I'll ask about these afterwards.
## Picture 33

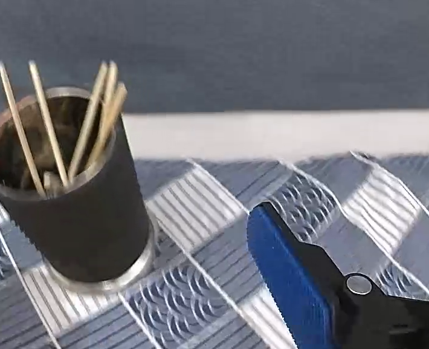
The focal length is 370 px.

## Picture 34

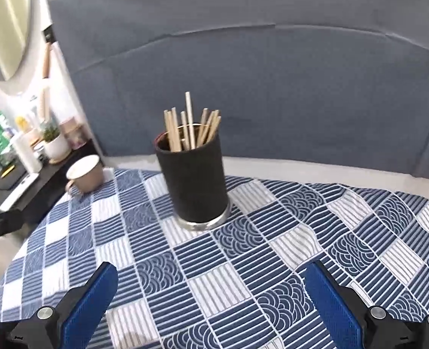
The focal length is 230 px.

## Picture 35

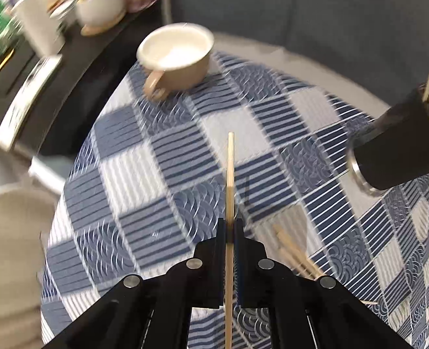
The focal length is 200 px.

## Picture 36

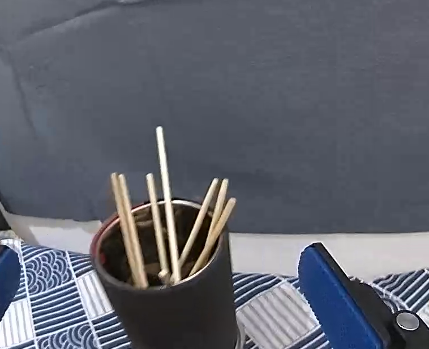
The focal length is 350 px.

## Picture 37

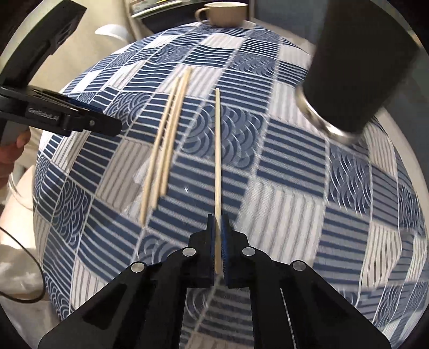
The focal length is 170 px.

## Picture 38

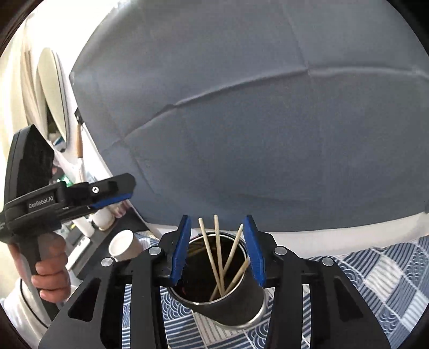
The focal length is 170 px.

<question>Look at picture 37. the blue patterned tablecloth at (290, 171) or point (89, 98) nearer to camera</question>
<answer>the blue patterned tablecloth at (290, 171)</answer>
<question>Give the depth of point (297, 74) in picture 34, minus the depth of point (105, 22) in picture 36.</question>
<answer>6.7 cm</answer>
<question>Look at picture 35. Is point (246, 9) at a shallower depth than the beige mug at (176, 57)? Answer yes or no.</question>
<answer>no</answer>
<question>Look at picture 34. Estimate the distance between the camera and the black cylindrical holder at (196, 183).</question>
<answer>36.6 cm</answer>
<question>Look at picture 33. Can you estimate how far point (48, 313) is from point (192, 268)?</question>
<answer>14.2 cm</answer>
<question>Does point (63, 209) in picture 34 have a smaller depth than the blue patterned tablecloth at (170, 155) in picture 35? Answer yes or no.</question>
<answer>no</answer>
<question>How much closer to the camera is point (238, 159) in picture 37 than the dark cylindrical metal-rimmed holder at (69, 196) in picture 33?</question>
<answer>6.1 cm</answer>
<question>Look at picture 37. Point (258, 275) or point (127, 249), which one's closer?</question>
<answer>point (258, 275)</answer>
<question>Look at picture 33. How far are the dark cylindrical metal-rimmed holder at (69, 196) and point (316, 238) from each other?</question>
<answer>24.7 cm</answer>
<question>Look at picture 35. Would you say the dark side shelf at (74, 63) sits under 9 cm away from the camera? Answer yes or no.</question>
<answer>no</answer>
